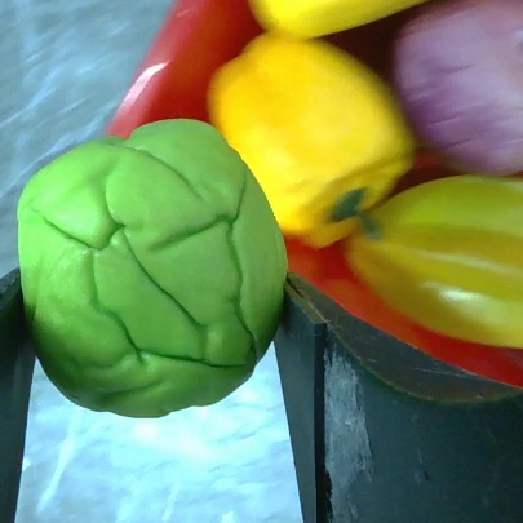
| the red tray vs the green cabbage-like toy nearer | green cabbage-like toy |
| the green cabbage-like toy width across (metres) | 0.059 |
